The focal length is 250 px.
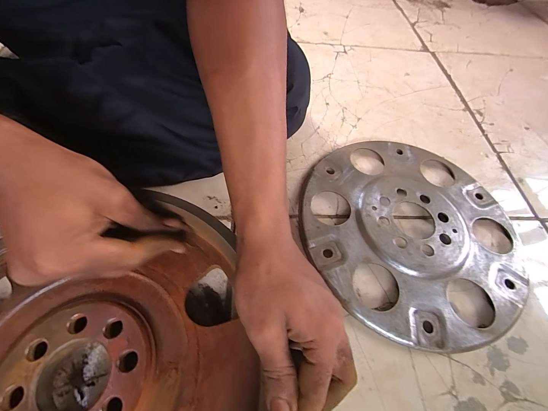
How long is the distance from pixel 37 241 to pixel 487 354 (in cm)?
37.9

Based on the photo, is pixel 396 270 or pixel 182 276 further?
pixel 396 270

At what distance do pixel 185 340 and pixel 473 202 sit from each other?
1.222ft

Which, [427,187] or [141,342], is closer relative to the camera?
[141,342]

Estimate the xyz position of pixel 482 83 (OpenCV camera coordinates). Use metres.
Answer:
(0.402, -0.235, 0.478)

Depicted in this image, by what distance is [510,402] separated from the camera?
21.8 centimetres

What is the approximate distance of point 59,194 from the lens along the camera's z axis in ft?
0.543

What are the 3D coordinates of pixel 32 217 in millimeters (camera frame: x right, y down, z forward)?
(-152, 8, 156)

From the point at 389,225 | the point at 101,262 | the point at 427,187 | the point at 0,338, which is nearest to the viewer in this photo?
the point at 101,262

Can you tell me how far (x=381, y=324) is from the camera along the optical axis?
0.234 m

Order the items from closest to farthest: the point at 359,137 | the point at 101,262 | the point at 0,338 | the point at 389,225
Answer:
the point at 101,262, the point at 0,338, the point at 389,225, the point at 359,137

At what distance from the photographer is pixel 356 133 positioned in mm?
388

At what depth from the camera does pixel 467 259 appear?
0.909ft

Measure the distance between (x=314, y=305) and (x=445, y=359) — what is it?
16.9 centimetres

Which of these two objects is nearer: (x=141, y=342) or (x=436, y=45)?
(x=141, y=342)

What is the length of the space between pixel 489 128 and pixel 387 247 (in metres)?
0.326

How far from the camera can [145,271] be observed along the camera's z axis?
0.233 metres

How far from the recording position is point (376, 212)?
296mm

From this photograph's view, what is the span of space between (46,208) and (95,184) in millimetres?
33

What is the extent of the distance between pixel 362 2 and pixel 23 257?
844mm

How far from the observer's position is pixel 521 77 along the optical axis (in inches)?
20.34

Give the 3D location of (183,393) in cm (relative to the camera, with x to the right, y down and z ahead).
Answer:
(-6.9, 14.4, 19.0)

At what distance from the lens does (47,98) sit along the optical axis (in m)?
0.265
